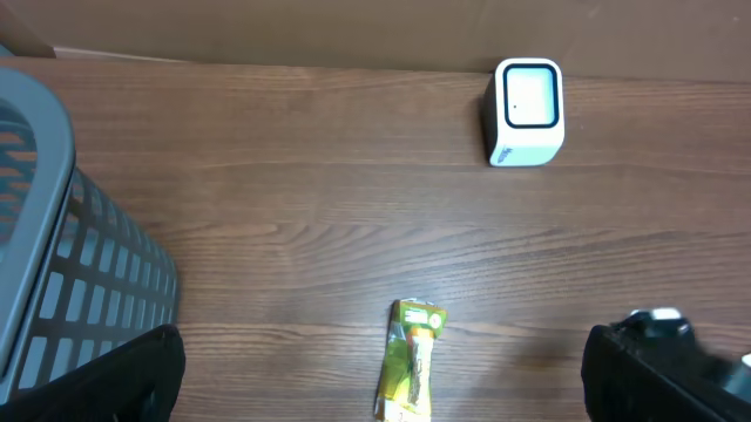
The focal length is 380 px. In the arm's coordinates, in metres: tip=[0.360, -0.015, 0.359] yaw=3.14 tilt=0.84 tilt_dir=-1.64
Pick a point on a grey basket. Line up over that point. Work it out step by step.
Grey basket: at (89, 288)
Spot straight below the gripper: (351, 360)
Gap right in the image ≈ -0.184 m
Gap up in the image ≈ 0.042 m
Image right, in the arm's axes = (cos(yaw), sin(yaw)) = (cos(3.14), sin(3.14)) = (-1.000, 0.002)
Image up, in the arm's axes = (-sin(yaw), cos(yaw)) = (-0.002, -1.000)
Move = gap right * image right + gap up * image up = -0.184 * (-1.000, 0.002) + 0.042 * (-0.002, -1.000) = (0.184, -0.042) m
New position = tip + move = (0.360, -0.015) + (0.184, -0.042) = (0.544, -0.057) m
Distance to move = sqrt(0.184^2 + (-0.042)^2) = 0.189 m
Lined up already (within 0.02 m)? 0.189 >= 0.02, so no
